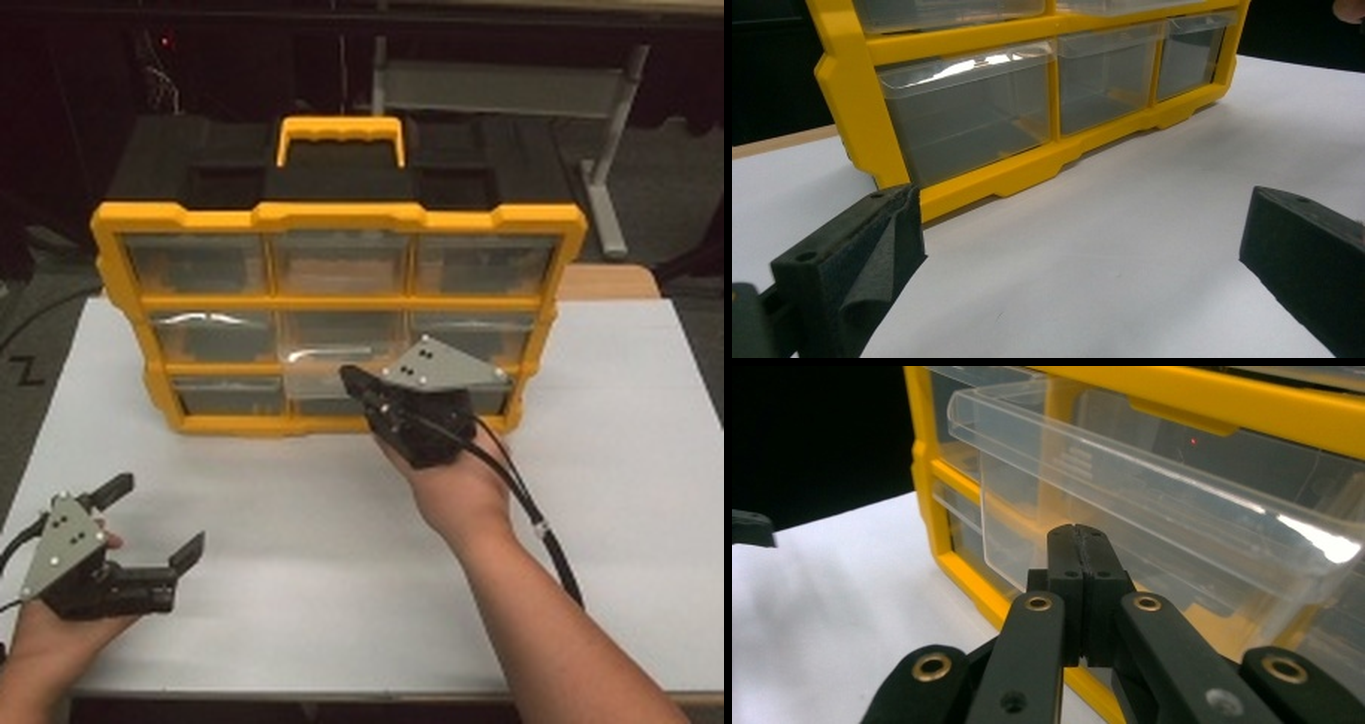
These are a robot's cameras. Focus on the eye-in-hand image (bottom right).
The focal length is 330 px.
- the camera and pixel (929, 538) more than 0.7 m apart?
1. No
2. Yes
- 1
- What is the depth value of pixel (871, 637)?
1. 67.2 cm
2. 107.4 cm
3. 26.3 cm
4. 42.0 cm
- 3
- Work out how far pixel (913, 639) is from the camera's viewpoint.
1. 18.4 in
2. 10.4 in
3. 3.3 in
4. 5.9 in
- 2
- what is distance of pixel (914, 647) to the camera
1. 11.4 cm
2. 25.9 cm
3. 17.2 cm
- 2
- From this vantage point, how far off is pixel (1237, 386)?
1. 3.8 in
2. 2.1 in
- 1
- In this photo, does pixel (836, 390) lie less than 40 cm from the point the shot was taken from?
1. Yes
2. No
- 2
